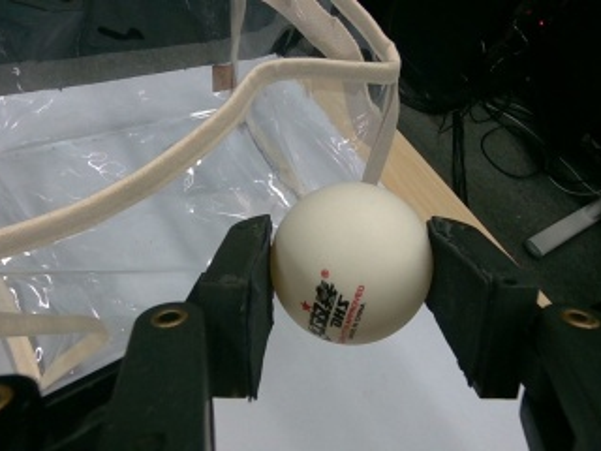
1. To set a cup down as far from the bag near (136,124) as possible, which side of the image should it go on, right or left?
right
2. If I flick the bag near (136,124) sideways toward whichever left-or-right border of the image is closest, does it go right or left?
left
